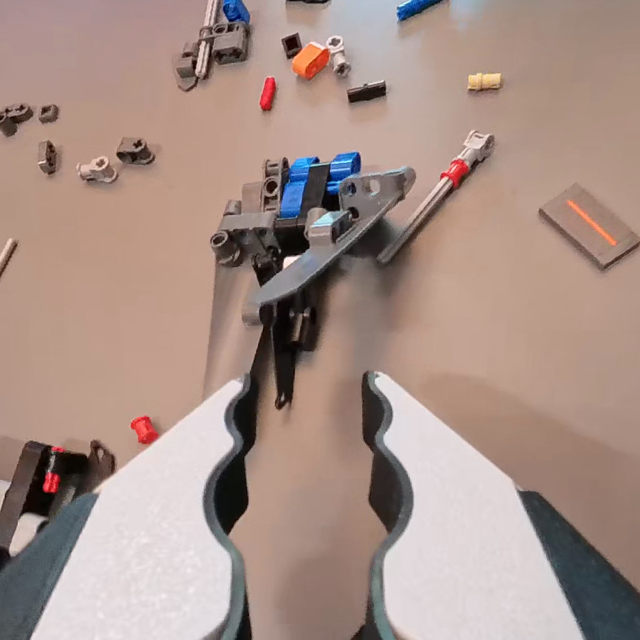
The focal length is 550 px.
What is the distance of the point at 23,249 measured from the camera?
0.828 feet

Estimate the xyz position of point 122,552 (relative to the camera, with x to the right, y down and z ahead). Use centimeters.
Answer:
(-3.0, 3.5, 7.5)

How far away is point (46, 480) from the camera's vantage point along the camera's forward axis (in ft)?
0.58

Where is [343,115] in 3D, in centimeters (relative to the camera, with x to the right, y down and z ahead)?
(0.9, -7.9, 25.6)

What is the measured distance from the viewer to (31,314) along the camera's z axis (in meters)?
0.23

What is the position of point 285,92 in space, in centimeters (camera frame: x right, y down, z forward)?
(-1.6, -9.2, 26.9)

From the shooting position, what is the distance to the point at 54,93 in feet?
0.98

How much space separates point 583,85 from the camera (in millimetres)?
239

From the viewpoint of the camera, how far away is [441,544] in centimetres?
7.8

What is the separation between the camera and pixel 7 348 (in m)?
0.23

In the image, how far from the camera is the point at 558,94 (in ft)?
0.78

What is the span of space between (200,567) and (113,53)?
0.29m

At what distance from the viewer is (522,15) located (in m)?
0.26
